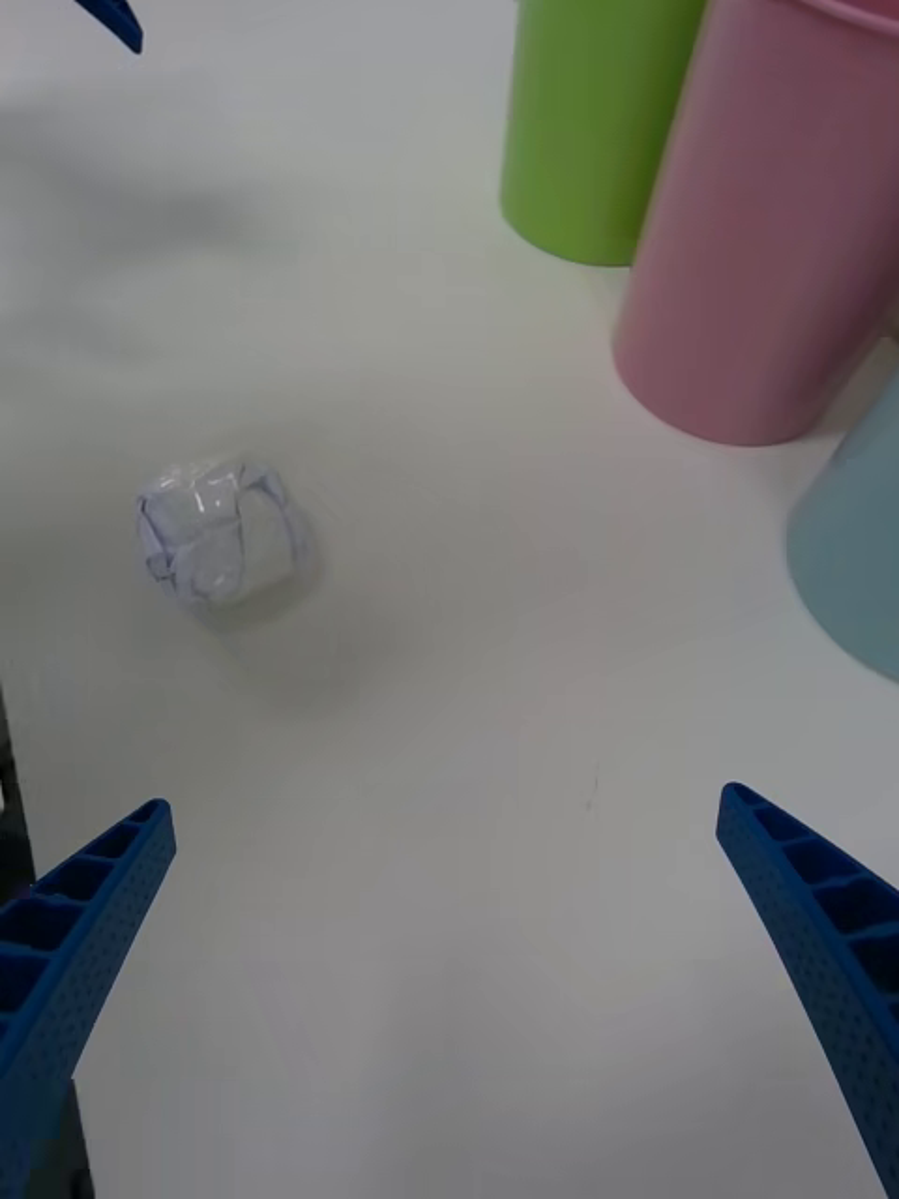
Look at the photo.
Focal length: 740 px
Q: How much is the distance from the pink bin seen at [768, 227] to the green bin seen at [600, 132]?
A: about 0.166 meters
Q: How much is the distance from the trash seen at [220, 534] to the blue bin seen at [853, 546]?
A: about 0.306 meters
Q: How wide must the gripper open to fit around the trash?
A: about 0.073 meters
